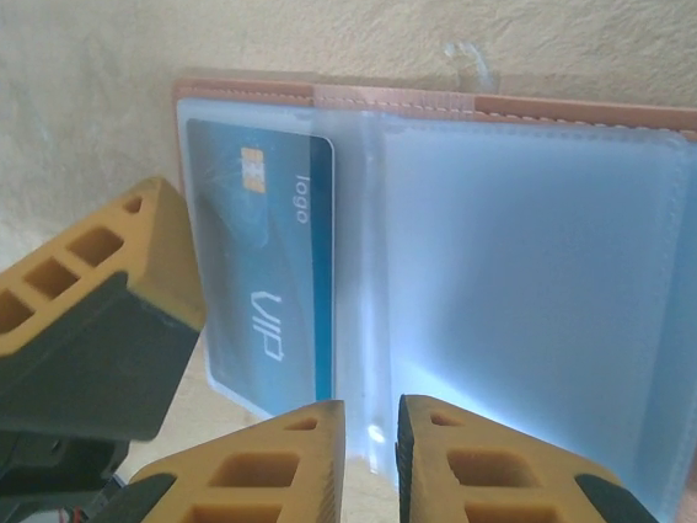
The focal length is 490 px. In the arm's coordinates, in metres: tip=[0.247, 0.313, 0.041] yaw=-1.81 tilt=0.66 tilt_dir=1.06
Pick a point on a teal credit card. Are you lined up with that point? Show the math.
Teal credit card: at (264, 273)
Going straight down, the gripper lands at: (440, 364)
Error right in the image: about -0.048 m
Error up in the image: about 0.014 m
Image right, in the arm's axes = (cos(yaw), sin(yaw)) = (cos(-1.81), sin(-1.81)) = (-0.237, -0.972)
Image up, in the arm's axes = (-sin(yaw), cos(yaw)) = (0.972, -0.237)
Move = error right * image right + error up * image up = -0.048 * (-0.237, -0.972) + 0.014 * (0.972, -0.237) = (0.025, 0.043) m
Goal = tip + move = (0.247, 0.313) + (0.025, 0.043) = (0.272, 0.356) m
Length of the move = sqrt(0.025^2 + 0.043^2) = 0.050 m
Lined up (within 0.02 m)? 0.050 >= 0.02, so no
